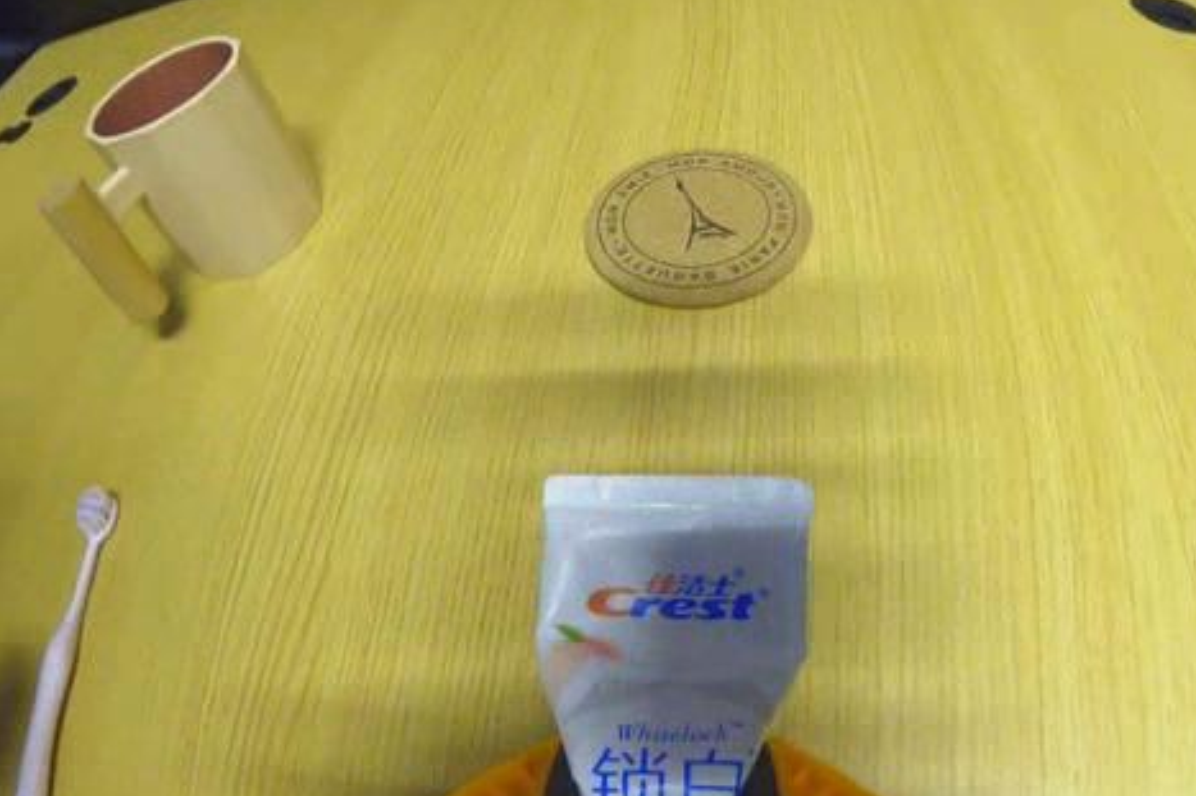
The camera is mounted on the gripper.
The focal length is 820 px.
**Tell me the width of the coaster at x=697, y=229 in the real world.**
~9.1 centimeters

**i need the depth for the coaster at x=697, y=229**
~33.1 centimeters

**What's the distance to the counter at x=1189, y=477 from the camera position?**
~24.4 centimeters

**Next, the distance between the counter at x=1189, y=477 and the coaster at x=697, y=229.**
~22.0 centimeters

